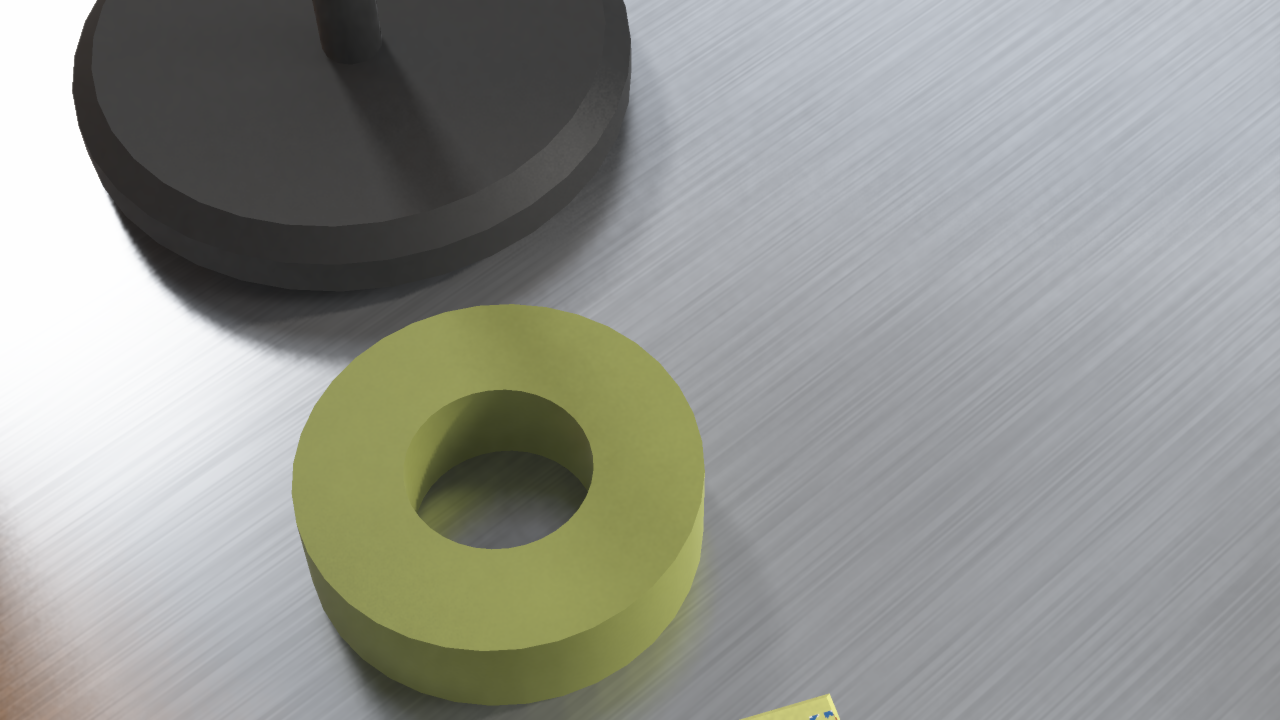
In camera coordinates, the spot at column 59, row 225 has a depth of 15.8 inches.
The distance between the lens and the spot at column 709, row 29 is 17.0 inches.
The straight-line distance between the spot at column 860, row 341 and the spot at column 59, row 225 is 6.2 inches.
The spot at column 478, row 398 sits 14.0 inches from the camera.
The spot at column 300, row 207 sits 14.9 inches from the camera.
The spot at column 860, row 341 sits 15.0 inches from the camera.
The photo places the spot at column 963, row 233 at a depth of 15.6 inches.
